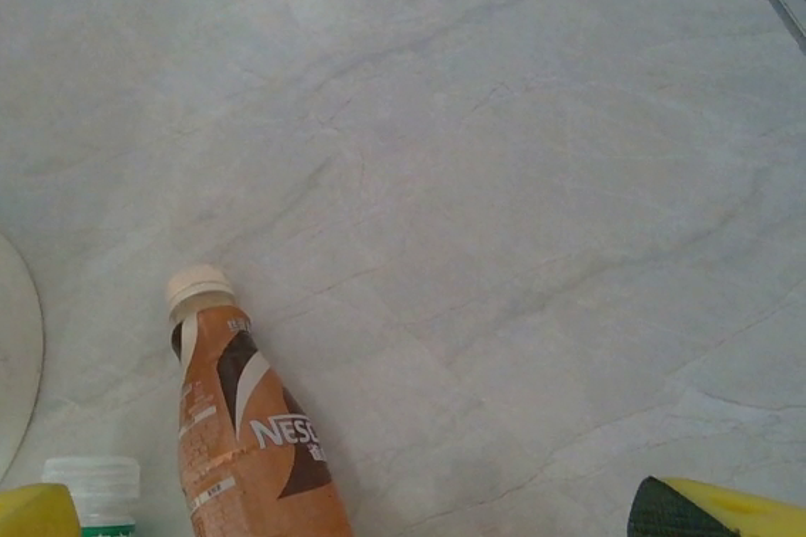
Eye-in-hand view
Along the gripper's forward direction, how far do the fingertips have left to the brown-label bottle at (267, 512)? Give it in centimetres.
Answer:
7.5 centimetres.
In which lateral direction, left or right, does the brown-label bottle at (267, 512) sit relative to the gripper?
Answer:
Left.
